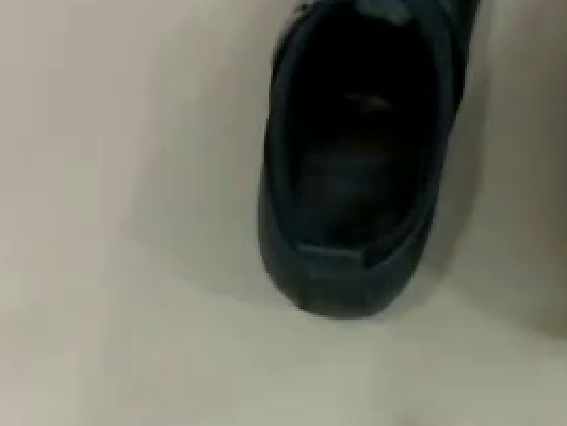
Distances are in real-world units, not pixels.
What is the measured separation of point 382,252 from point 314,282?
0.098 feet

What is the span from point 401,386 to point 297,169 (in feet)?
0.382

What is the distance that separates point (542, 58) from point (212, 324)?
212mm

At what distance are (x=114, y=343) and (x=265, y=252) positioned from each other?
10.9 centimetres

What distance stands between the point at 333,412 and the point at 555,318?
114mm

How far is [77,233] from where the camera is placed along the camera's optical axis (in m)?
0.387

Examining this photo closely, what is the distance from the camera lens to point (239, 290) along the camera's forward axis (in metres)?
0.370

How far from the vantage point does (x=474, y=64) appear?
1.240 feet

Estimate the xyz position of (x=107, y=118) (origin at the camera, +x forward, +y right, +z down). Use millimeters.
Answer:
(397, -92, -50)

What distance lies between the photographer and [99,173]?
1.285 ft

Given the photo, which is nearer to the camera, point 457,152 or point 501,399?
point 501,399

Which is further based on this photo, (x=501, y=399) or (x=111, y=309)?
(x=111, y=309)

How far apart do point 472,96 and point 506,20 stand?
0.047 m

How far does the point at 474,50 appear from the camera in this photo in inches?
14.93

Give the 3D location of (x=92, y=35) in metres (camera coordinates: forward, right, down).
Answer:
(0.408, -0.104, -0.097)

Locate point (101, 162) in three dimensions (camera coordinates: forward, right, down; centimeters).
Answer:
(39.3, -9.4, -2.7)

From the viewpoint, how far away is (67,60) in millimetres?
407

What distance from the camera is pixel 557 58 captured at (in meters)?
0.373

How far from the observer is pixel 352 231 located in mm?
328

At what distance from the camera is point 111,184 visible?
0.390m
